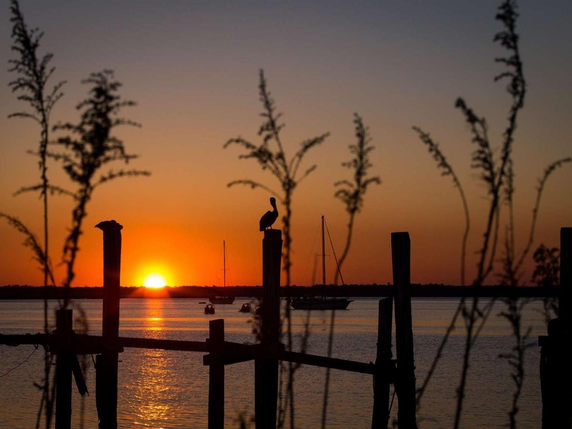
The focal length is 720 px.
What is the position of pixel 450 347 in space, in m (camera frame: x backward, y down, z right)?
(-56.81, 10.46, 12.93)

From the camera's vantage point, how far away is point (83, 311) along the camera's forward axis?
6226mm

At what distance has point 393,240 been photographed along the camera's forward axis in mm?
8177

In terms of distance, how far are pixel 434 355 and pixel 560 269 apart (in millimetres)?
42160

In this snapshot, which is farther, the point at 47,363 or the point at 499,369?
the point at 499,369

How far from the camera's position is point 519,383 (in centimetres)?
545

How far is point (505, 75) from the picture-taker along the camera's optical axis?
15.8ft

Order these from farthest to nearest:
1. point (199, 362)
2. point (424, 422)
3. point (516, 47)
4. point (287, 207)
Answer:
point (199, 362) → point (424, 422) → point (287, 207) → point (516, 47)

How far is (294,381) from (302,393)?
4075 millimetres

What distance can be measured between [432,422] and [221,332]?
1912 cm

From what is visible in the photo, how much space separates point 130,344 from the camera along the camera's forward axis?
27.3 ft

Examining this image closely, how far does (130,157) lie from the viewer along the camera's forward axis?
18.0ft

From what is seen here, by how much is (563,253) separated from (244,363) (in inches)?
1325

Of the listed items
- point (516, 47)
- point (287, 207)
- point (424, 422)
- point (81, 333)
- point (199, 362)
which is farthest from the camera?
point (199, 362)

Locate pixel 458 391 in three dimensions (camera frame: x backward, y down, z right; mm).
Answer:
(-5569, 1367, 1332)

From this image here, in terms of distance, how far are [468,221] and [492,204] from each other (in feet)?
1.52

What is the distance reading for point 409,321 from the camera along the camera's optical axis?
8.45 m

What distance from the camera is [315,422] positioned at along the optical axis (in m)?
24.1

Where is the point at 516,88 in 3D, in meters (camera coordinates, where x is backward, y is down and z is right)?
(-4.75, -0.83, 1.51)

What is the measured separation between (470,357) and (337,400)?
64.6ft

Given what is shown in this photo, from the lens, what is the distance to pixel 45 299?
17.5 feet

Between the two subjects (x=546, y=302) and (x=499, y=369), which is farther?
(x=499, y=369)

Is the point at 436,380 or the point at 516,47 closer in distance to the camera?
the point at 516,47
